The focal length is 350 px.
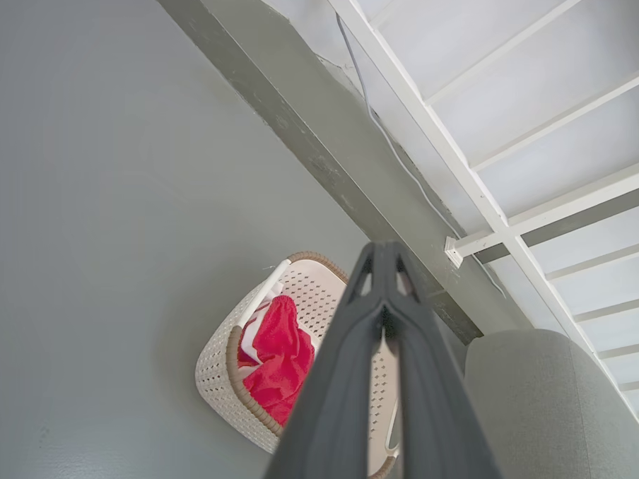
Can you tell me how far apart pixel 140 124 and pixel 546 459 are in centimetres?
80.6

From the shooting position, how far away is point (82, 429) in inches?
15.04

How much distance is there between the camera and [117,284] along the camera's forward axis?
461 mm

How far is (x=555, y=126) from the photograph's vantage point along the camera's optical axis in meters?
0.645

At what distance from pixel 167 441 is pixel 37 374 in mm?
154

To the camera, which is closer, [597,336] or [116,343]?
[116,343]

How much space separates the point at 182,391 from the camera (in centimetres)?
46.0

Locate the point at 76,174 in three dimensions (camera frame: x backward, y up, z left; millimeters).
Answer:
(-480, 85, 310)

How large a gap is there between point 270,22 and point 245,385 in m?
0.760

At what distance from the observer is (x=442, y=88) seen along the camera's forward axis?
0.694 m

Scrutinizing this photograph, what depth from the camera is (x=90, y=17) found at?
0.577 meters

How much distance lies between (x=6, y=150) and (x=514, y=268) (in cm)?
124.6

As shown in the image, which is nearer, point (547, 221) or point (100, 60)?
point (100, 60)

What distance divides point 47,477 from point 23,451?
0.109 feet

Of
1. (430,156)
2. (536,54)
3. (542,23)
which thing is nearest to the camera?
(542,23)

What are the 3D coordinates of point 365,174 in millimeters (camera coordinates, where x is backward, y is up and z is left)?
(-802, 153, -107)

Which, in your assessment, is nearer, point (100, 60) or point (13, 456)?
point (13, 456)

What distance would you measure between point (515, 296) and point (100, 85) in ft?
4.205

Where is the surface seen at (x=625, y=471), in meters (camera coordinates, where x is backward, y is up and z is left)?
(-0.456, -0.364, -0.469)

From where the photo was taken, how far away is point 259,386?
0.398 meters

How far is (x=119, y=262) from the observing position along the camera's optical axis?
1.552 ft

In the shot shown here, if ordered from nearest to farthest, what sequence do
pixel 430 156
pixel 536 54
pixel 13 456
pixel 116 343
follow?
pixel 13 456, pixel 116 343, pixel 536 54, pixel 430 156

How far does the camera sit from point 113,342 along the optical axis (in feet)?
1.424
